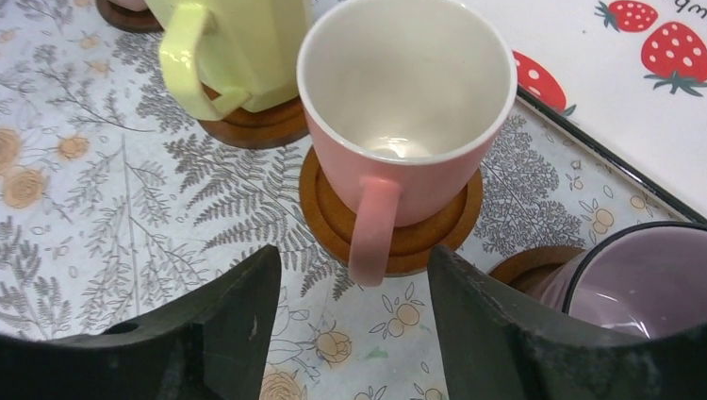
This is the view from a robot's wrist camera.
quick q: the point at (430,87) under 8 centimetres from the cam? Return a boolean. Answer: false
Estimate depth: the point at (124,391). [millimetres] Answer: 52 millimetres
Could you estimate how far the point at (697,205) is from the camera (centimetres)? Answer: 23.9 centimetres
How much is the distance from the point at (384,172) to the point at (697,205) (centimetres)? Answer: 21.8 centimetres
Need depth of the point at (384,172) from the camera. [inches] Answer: 5.6 inches
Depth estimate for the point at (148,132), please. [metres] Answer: 0.279 metres
